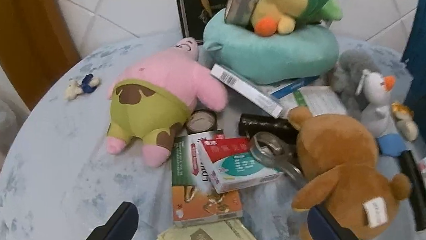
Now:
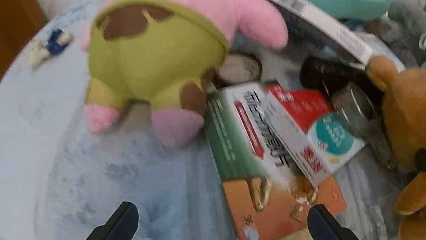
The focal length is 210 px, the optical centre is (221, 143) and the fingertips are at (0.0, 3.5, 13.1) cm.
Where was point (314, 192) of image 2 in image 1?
[221, 197]
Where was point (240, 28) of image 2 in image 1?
[197, 97]
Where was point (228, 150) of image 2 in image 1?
[179, 170]
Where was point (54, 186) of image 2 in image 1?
[80, 182]
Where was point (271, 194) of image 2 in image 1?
[195, 195]
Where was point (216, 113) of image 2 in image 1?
[179, 149]
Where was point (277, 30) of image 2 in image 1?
[218, 99]
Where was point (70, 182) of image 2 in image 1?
[90, 181]
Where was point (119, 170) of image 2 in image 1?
[122, 177]
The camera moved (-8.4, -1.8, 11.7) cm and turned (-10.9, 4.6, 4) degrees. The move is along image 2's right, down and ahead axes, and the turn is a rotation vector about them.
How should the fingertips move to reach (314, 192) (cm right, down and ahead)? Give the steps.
Same point in image 1: (221, 197)
Lens distortion: too large to triangulate
Depth by eye ≈ 13.6 cm
Right of the camera ≈ 6.7 cm
Down from the camera ≈ 3.4 cm
From the fingertips = (right, down, depth) − fingertips = (6.7, 3.4, 13.6) − (0.0, 3.5, 13.1) = (6.7, -0.1, 0.5) cm
Would closing now pinch that exact spot? no
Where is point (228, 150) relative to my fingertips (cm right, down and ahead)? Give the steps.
Same point in image 1: (179, 170)
Lens distortion: small
Corrected for the turn = (179, 170) rotated by (10.9, -4.6, -4) degrees = (162, 134)
Disparity in x = 162 − 228 = -66 px
Pixels from centre = 162 − 221 = -59 px
Depth = (focal length × move right − pixels from centre × move ahead) / disparity = (210 × (-8.4) − (-59) × 11.7) / (-66) = (-1764 − (-690.3)) / (-66) = -1073.7 / (-66) = 16.3 cm
Right of the camera = (x − centre x) × depth / focal length = (228 − 221) × 16.3 / 210 = 0.5 cm
Down from the camera = (y − centre y) × depth / focal length = (150 − 143) × 16.3 / 210 = 0.5 cm
From the fingertips = (right, down, depth) − fingertips = (0.5, 0.5, 16.3) − (0.0, 3.5, 13.1) = (0.5, -3.0, 3.2) cm
Would closing now pinch that exact spot? no
